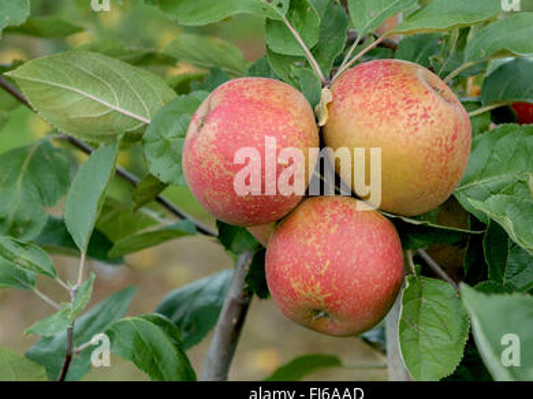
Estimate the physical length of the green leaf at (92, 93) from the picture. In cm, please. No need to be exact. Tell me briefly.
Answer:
Around 9 centimeters long.
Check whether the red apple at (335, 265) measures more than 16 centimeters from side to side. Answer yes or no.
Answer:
no
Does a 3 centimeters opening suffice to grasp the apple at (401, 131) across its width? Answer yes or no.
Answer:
no
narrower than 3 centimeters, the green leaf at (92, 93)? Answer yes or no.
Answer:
no
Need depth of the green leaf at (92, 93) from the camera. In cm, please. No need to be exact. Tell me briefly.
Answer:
The depth is 60 centimeters.
